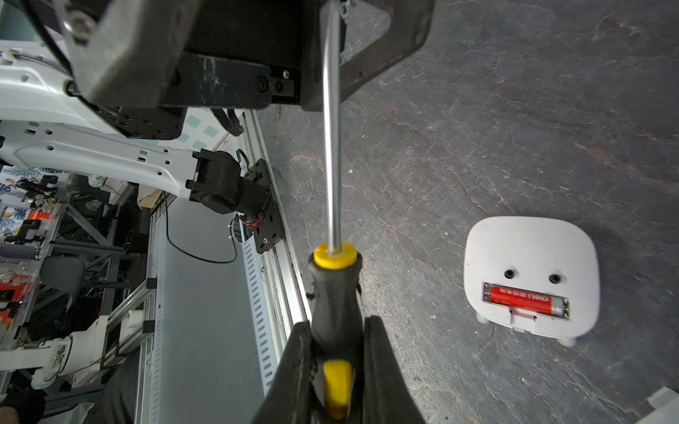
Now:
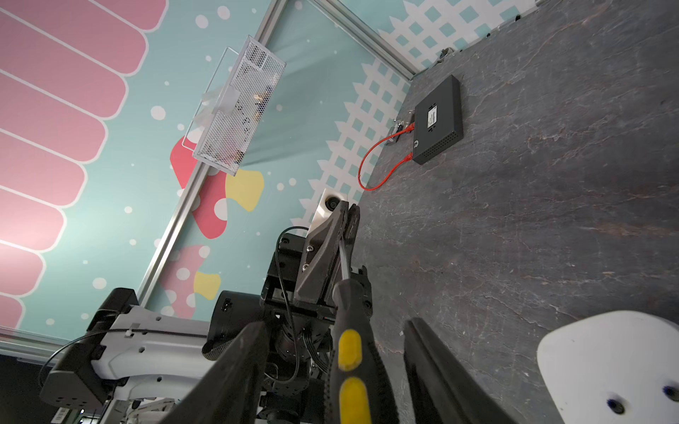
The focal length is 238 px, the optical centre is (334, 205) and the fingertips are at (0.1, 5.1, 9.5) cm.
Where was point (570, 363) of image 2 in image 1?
[495, 241]
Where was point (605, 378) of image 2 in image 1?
[515, 257]
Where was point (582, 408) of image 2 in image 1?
[485, 268]
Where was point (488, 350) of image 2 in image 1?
[424, 209]
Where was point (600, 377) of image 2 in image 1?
[512, 255]
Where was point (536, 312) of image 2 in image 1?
[483, 196]
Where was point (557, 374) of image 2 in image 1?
[482, 244]
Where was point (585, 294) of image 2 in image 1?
[532, 197]
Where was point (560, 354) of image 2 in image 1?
[494, 233]
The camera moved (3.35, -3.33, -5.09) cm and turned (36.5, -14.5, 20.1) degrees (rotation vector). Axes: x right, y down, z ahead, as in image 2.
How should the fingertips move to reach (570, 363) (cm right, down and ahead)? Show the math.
In image 1: (495, 241)
Lens distortion: small
With the camera's turn undone = (495, 241) rotated by (-36.5, 14.5, -20.1) degrees = (726, 356)
Parallax in x = 726 - 570 = 156 px
Pixels from centre = 726 - 334 = 392 px
Depth = (focal length * move right - pixels from centre * move ahead) / parallax = (238 * 3.35 - 392 * (-5.09)) / 156 = (797.3 - (-1995.28)) / 156 = 2792.58 / 156 = 17.9 cm
Right of the camera: about 17.8 cm
Down from the camera: about 11.2 cm
From the fingertips = (right, down, depth) - fingertips = (17.8, 11.2, 17.9) - (0.1, 5.1, 9.5) = (17.7, 6.1, 8.4) cm
If I closed now, would that point be between the fingertips? no
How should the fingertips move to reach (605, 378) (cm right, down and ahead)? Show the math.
In image 1: (515, 257)
Lens distortion: small
With the camera's turn undone = (515, 257) rotated by (-36.5, 14.5, -20.1) degrees = (803, 378)
Parallax in x = 803 - 605 = 198 px
Pixels from centre = 803 - 334 = 469 px
Depth = (focal length * move right - pixels from centre * move ahead) / parallax = (238 * 3.35 - 469 * (-5.09)) / 198 = (797.3 - (-2387.21)) / 198 = 3184.51 / 198 = 16.1 cm
Right of the camera: about 18.4 cm
Down from the camera: about 11.0 cm
From the fingertips = (right, down, depth) - fingertips = (18.4, 11.0, 16.1) - (0.1, 5.1, 9.5) = (18.3, 5.9, 6.6) cm
If I closed now, would that point be between the fingertips? no
